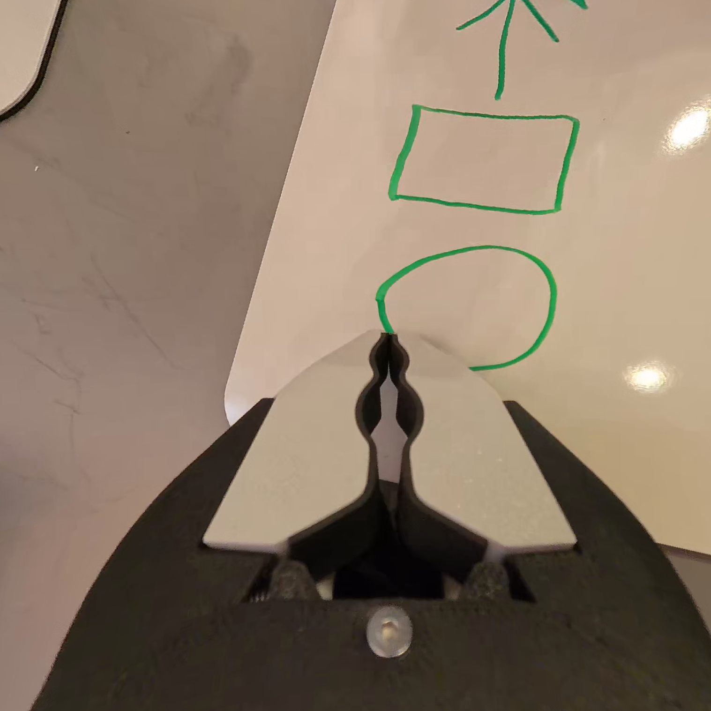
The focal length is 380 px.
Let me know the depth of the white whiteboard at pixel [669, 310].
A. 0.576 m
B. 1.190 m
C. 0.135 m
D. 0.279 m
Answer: C. 0.135 m
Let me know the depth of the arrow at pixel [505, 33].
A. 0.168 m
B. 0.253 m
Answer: A. 0.168 m
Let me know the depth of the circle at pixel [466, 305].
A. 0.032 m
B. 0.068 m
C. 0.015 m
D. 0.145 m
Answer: D. 0.145 m
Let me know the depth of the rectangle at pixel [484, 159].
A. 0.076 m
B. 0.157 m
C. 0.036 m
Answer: B. 0.157 m
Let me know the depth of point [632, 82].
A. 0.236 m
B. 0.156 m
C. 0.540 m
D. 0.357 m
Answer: B. 0.156 m
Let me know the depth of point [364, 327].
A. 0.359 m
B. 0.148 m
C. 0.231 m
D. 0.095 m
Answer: B. 0.148 m
